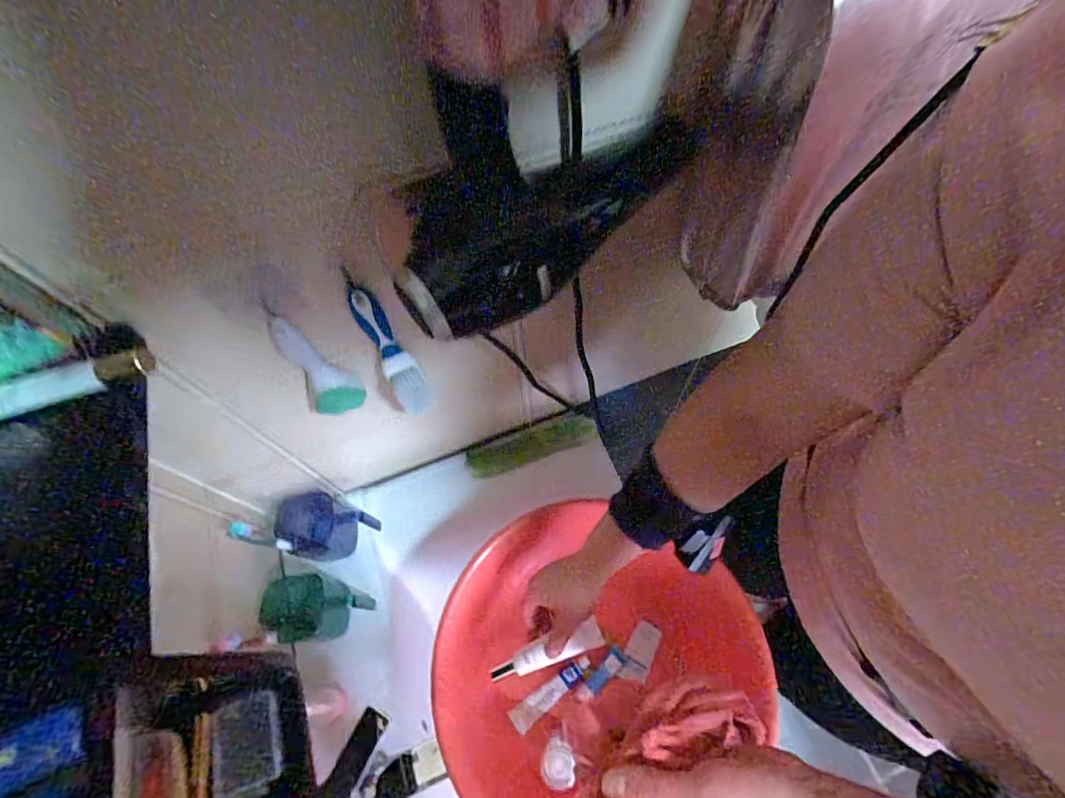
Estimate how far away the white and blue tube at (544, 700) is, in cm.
60.2
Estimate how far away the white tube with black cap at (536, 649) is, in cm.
54.0
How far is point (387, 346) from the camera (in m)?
0.46
